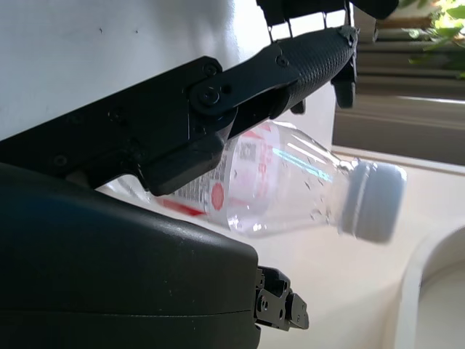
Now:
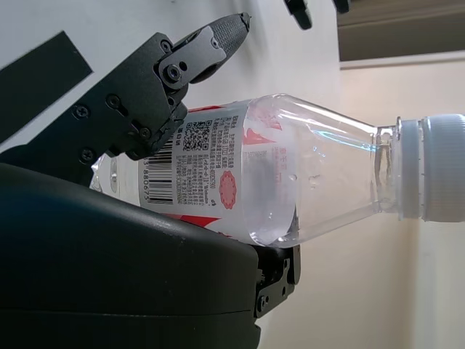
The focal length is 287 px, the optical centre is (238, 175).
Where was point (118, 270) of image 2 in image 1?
on the gripper
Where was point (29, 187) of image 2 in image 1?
on the gripper
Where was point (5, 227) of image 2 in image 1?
on the gripper
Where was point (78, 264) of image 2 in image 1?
on the gripper
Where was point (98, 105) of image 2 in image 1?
on the gripper
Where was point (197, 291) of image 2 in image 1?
on the gripper
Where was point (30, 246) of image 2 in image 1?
on the gripper
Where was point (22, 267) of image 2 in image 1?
on the gripper
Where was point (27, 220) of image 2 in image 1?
on the gripper
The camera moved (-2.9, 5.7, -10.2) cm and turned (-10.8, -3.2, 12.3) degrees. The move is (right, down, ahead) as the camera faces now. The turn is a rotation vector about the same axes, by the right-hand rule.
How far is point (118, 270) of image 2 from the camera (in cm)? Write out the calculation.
Same point in image 1: it moves with the camera, so can't triangulate
Depth: about 5.7 cm
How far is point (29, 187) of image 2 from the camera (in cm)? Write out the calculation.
Same point in image 1: it moves with the camera, so can't triangulate
Depth: about 4.9 cm
